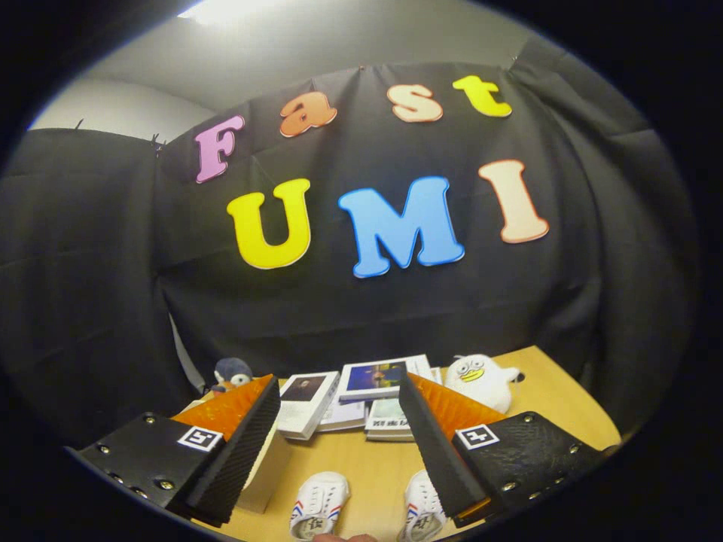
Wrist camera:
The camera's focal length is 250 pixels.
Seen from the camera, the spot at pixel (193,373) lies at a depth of 40.1 inches.
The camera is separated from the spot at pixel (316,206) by 31.9 inches.
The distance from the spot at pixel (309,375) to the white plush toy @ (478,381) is 19.0 inches.
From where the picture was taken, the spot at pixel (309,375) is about 26.3 inches away.
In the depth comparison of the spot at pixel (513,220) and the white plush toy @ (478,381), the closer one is the white plush toy @ (478,381).
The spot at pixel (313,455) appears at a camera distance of 15.5 inches.
